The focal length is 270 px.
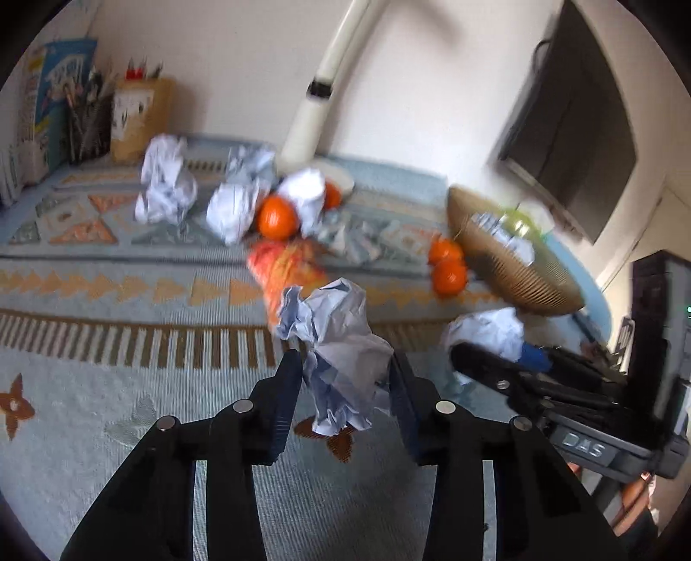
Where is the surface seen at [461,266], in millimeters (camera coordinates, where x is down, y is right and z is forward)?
(-21, 116, 241)

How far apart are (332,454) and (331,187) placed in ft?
0.82

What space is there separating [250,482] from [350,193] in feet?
1.14

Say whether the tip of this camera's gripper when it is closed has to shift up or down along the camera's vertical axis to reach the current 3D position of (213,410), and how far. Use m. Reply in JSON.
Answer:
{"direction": "down", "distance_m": 0.026}

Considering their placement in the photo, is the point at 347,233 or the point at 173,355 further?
the point at 347,233

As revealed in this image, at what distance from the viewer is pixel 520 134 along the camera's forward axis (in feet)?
1.23

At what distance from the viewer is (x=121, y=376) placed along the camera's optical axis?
98mm

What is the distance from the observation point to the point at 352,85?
0.35 m

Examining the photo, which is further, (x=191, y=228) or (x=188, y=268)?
(x=191, y=228)

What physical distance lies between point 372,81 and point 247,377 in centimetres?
46.6

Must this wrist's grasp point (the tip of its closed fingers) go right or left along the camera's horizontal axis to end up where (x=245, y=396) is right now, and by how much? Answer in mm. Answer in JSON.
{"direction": "left", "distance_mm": 50}

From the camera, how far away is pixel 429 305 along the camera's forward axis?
0.775 feet

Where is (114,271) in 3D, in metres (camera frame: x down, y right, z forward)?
(-0.012, -0.164, 0.138)

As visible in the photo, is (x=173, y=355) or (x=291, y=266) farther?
(x=291, y=266)

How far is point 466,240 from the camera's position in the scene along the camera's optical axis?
0.28 metres

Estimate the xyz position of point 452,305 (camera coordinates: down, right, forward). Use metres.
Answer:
(0.018, 0.111, 0.251)

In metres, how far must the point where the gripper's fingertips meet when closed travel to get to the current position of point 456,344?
0.07

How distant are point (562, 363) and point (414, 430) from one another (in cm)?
14.5

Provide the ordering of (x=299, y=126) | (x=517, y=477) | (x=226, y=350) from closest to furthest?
(x=517, y=477) < (x=226, y=350) < (x=299, y=126)

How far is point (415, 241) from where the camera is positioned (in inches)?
12.97

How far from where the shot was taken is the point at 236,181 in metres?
0.23

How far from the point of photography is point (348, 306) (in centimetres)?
11.6

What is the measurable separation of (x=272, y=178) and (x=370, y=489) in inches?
10.37

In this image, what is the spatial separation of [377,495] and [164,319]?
0.15 m

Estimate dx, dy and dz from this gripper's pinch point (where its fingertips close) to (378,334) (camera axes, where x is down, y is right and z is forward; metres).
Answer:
(-0.001, 0.026, 0.058)

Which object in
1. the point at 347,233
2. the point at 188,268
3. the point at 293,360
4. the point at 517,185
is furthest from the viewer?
the point at 517,185

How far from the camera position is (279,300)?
0.16m
